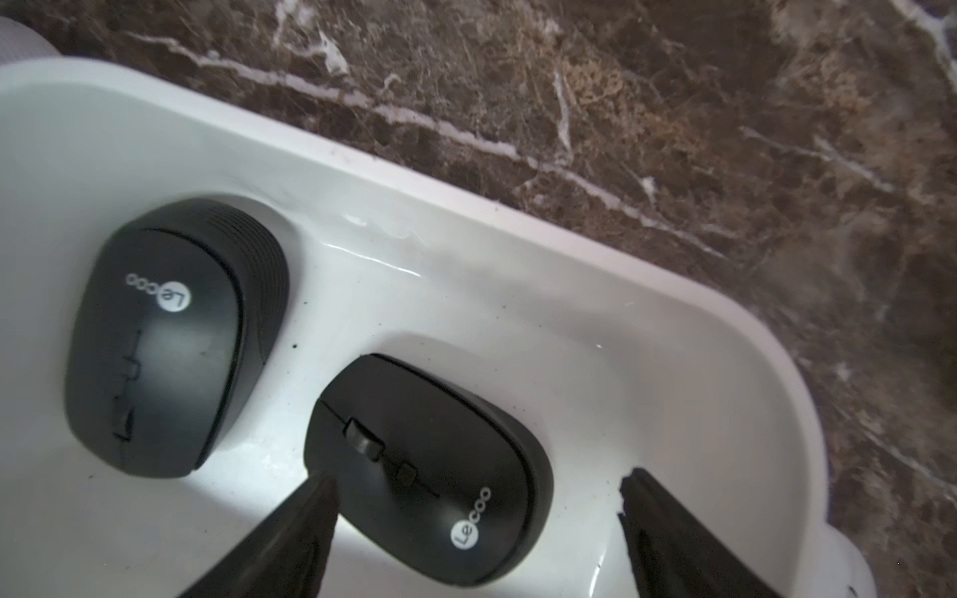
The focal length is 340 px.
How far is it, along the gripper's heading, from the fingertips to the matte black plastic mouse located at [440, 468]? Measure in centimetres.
About 1.8 centimetres
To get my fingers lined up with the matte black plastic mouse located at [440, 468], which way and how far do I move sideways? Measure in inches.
0.5 inches left
